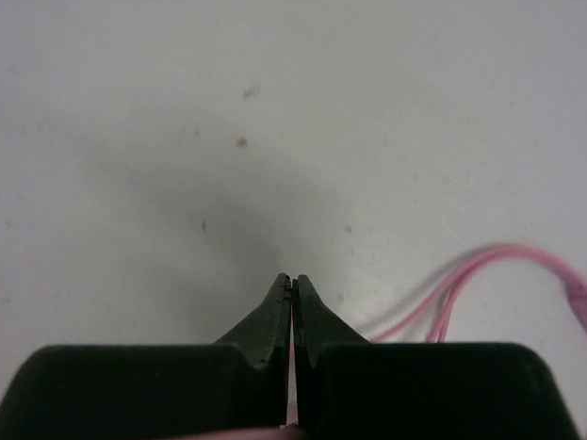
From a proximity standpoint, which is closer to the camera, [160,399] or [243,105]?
[160,399]

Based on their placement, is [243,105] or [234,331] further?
[243,105]

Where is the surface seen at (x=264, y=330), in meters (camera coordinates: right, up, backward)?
(-0.007, -0.026, -0.088)

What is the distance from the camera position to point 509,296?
183mm

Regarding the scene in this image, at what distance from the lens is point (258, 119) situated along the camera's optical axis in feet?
0.632

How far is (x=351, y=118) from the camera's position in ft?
0.632

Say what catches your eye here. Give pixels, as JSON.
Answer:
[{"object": "cable", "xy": [480, 266]}]

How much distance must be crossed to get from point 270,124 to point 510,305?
0.498ft

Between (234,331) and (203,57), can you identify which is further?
(203,57)

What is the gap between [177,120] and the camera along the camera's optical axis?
193mm

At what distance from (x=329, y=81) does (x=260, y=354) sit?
6.29 inches

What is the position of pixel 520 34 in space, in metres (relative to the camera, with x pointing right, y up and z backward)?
(0.121, 0.099, -0.197)

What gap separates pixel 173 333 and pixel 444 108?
0.179 metres

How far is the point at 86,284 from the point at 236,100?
0.396 ft

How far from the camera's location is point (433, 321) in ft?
0.598

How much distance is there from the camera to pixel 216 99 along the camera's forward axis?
0.194 metres

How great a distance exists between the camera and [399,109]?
0.633 ft

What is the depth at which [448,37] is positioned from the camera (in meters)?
0.197
